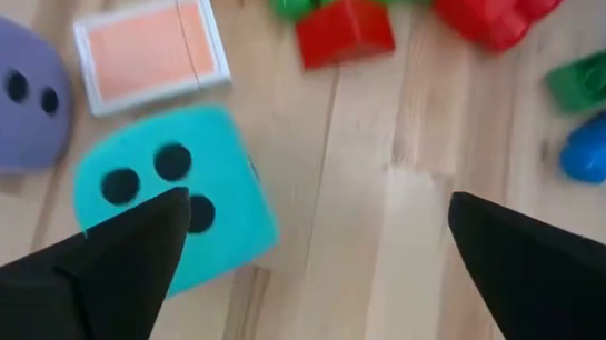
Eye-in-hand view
### From this photo, how wide is the pink-backed card box? Tell me briefly.
The pink-backed card box: about 8.9 centimetres.

